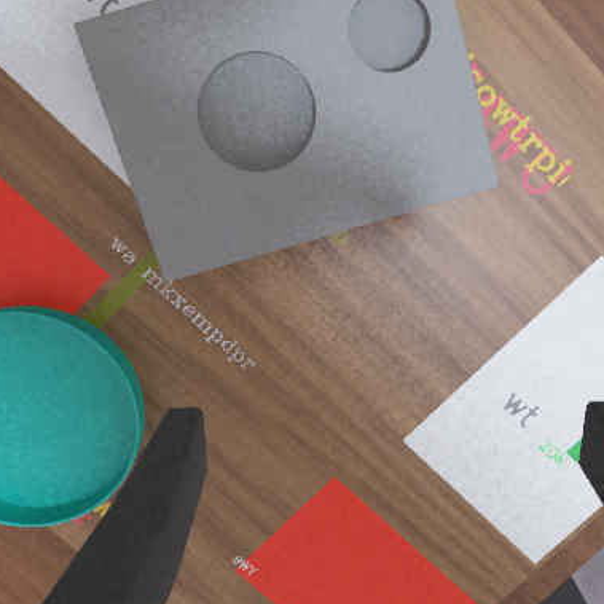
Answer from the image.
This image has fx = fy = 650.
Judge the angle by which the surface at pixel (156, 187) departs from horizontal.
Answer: 0 deg.
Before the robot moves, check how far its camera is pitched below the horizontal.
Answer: 75 deg.
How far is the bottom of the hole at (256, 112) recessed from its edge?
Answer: 0.007m.
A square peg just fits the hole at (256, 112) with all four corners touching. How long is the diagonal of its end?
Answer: 0.037m.
